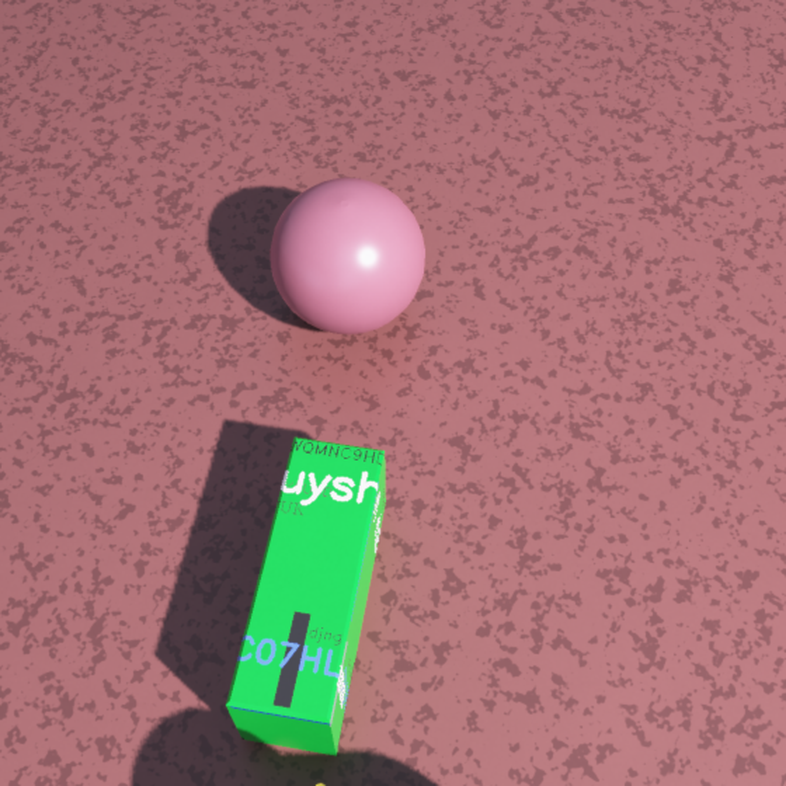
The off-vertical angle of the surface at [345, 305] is 13 degrees.
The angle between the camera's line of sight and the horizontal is 58 degrees.
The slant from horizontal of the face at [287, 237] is 50 degrees.
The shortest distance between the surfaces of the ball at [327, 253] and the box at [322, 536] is 0.041 metres.
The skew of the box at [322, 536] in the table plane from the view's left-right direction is 80 degrees.
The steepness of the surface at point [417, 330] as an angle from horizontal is 0 degrees.
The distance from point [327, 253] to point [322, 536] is 0.076 metres.
